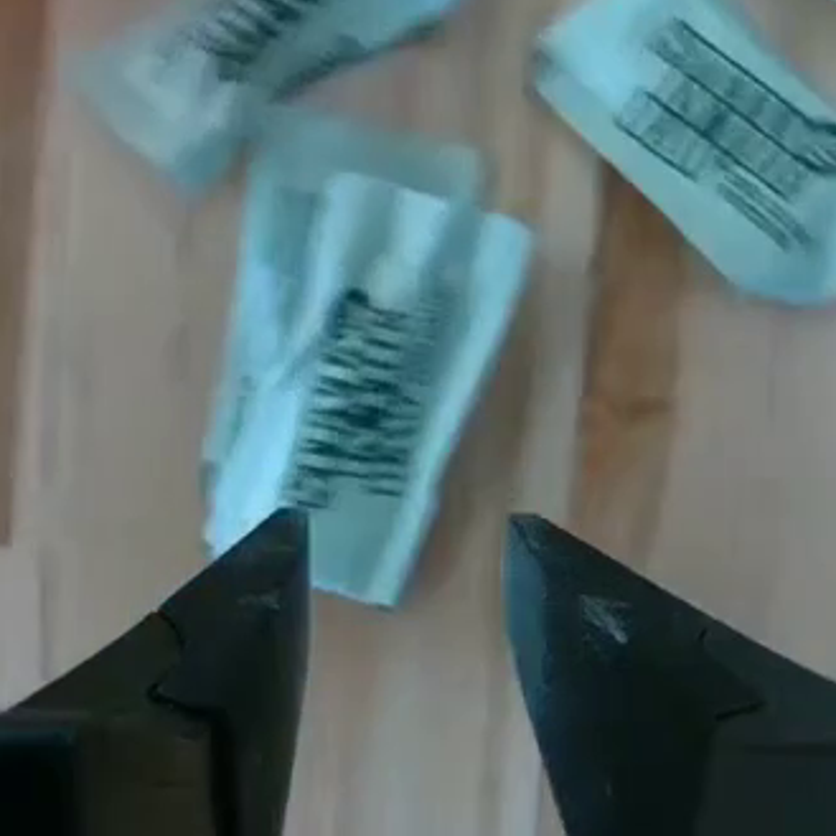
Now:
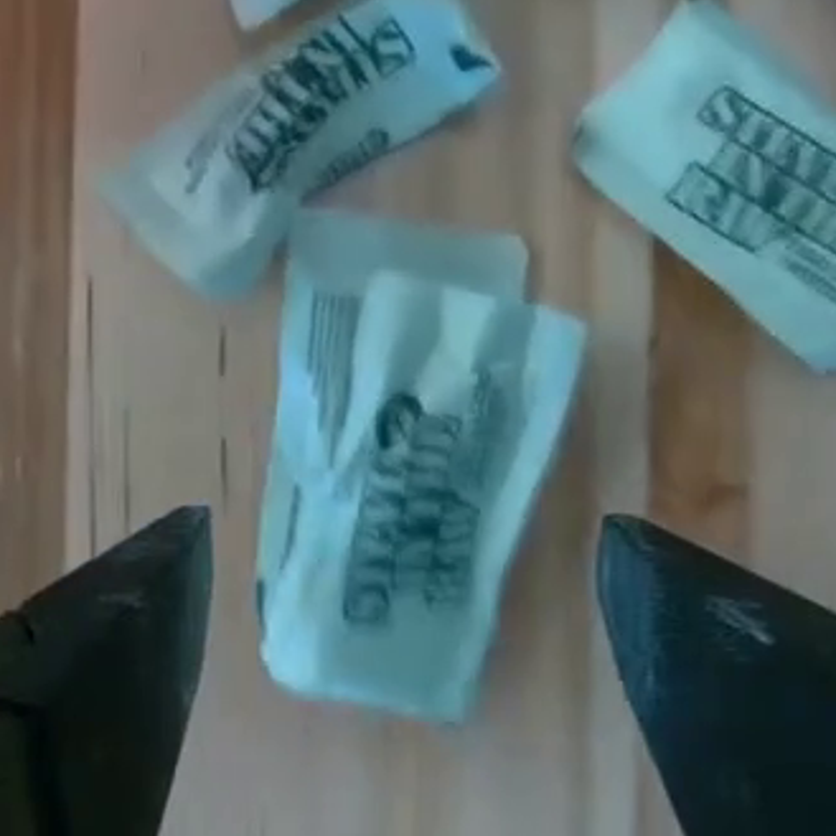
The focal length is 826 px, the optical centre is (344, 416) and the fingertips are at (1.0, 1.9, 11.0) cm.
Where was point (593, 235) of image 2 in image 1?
[546, 152]
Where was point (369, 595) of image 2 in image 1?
[313, 480]
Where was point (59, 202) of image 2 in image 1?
[33, 78]
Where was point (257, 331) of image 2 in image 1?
[219, 221]
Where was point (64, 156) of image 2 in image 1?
[41, 32]
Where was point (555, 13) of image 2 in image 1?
out of view
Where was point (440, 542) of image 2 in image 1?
[384, 435]
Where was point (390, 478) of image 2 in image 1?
[339, 369]
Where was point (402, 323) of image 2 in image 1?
[359, 223]
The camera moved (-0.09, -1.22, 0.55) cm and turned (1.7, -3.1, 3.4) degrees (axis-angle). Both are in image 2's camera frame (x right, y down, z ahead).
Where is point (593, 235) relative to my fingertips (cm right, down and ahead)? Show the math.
In image 1: (546, 152)
Lens distortion: small
Without the rotation = (546, 152) rotated by (-1.7, 3.1, -3.4) degrees = (576, 162)
Parallax in y = 162 - 235 = -73 px
Pixels from centre = 162 - 416 = -254 px
Depth = (focal length * move down - pixels from centre * move ahead) / parallax = (826 * (-1.22) - (-254) * 0.55) / (-73) = (-1007.72 - (-139.7)) / (-73) = -868.02 / (-73) = 11.9 cm
Right of the camera = (x - centre x) * depth / focal length = (593 - 344) * 11.9 / 826 = 3.6 cm
Down from the camera = (y - centre y) * depth / focal length = (235 - 416) * 11.9 / 826 = -2.6 cm
From the fingertips = (right, down, depth) - fingertips = (3.6, -2.6, 11.9) - (1.0, 1.9, 11.0) = (2.6, -4.5, 0.9) cm
Between the fingers? no
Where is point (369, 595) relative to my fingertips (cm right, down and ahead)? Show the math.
In image 1: (313, 480)
Lens distortion: small
Without the rotation = (313, 480) rotated by (-1.7, 3.1, -3.4) degrees = (362, 505)
Parallax in y = 505 - 595 = -90 px
Pixels from centre = 505 - 416 = 89 px
Depth = (focal length * move down - pixels from centre * move ahead) / parallax = (826 * (-1.22) - 89 * 0.55) / (-90) = (-1007.72 - 48.95) / (-90) = -1056.67 / (-90) = 11.7 cm
Right of the camera = (x - centre x) * depth / focal length = (369 - 344) * 11.7 / 826 = 0.4 cm
Down from the camera = (y - centre y) * depth / focal length = (595 - 416) * 11.7 / 826 = 2.5 cm
From the fingertips = (right, down, depth) - fingertips = (0.4, 2.5, 11.7) - (1.0, 1.9, 11.0) = (-0.6, 0.6, 0.7) cm
Between the fingers? maybe
